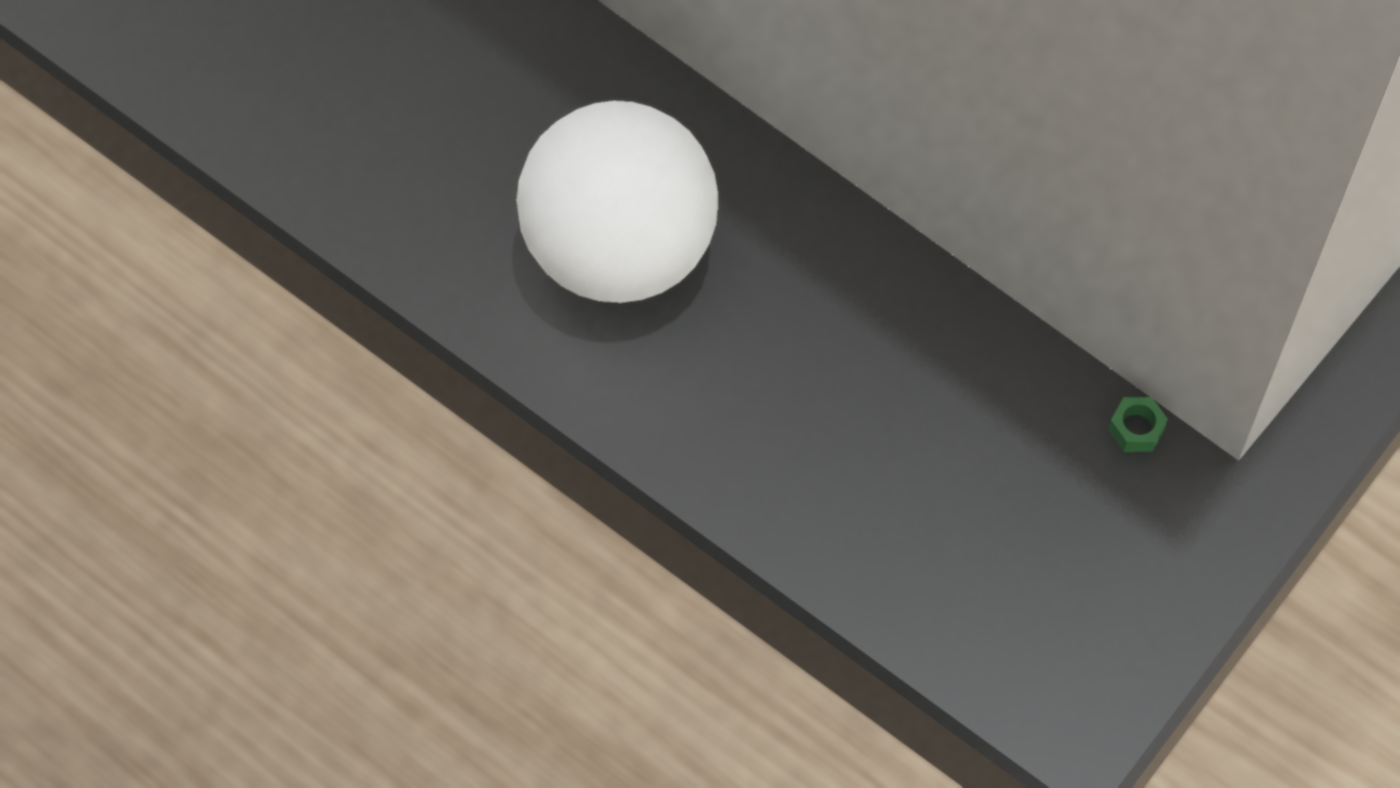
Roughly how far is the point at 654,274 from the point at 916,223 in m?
0.061

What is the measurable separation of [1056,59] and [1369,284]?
4.00 inches

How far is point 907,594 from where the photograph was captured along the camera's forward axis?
55.8 centimetres

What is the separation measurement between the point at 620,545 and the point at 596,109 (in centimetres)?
78.8

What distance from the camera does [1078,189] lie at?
531 millimetres

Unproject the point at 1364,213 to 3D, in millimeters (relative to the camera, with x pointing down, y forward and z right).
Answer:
(-31, 501, 115)

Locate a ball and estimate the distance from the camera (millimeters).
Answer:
(617,201), 552 millimeters

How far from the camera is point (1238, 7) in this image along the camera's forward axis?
17.73 inches

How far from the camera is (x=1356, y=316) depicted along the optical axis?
1.903ft

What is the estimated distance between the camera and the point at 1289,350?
53.1 cm

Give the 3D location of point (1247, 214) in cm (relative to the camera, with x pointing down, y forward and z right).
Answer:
(-3.1, 49.6, 9.4)

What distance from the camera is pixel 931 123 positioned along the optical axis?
1.809 feet

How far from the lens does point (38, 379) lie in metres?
1.380

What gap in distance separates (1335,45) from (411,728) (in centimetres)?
91.8

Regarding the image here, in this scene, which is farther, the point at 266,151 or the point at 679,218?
the point at 266,151

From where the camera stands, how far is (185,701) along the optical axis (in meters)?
1.312

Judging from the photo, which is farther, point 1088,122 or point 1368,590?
point 1368,590

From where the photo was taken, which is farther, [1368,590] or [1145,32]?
[1368,590]
